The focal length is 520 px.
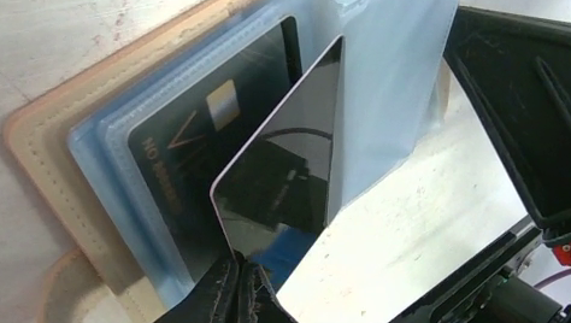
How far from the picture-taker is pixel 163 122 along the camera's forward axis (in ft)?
0.377

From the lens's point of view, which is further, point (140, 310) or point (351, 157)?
point (351, 157)

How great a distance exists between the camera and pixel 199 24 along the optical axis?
123 millimetres

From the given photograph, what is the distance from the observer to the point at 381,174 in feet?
0.703

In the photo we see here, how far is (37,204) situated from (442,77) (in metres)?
0.165

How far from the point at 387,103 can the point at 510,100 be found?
44 millimetres

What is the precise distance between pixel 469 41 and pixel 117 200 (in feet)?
0.444

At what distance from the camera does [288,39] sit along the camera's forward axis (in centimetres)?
13.5

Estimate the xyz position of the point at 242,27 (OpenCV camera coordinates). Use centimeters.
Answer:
(-1.0, -3.1, 12.4)

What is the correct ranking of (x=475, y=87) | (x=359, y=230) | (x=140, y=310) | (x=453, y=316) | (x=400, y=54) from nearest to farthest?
(x=140, y=310) → (x=400, y=54) → (x=475, y=87) → (x=359, y=230) → (x=453, y=316)

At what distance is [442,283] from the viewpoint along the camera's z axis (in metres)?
0.407

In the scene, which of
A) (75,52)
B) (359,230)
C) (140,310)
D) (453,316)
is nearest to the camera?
(75,52)

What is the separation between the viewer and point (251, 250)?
143mm

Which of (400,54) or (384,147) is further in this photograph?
(384,147)

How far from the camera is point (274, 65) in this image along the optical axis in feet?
0.442

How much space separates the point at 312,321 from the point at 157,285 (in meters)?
0.136

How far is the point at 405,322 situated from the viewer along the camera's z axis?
1.269ft

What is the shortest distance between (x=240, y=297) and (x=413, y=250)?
22.1 cm

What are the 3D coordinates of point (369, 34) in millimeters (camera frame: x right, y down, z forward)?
(23, -35, 151)

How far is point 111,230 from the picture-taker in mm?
129

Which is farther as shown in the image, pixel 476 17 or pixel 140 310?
pixel 476 17

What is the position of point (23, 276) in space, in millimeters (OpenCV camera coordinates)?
(-64, 28, 122)

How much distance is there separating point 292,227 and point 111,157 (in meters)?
0.063
